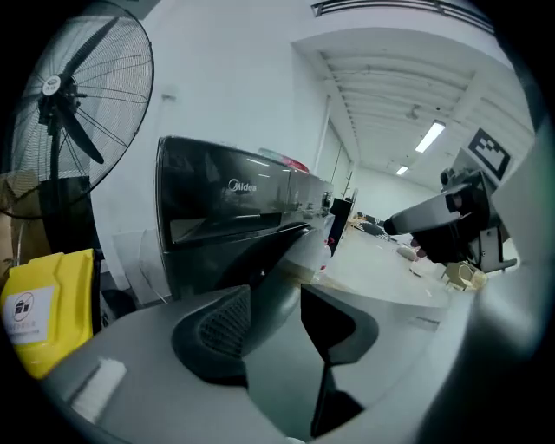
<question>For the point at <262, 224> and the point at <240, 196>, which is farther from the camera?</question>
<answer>point at <262, 224></answer>
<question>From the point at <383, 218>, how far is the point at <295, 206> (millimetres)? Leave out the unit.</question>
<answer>6275</answer>
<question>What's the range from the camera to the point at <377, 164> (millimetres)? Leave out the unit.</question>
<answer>4219</answer>
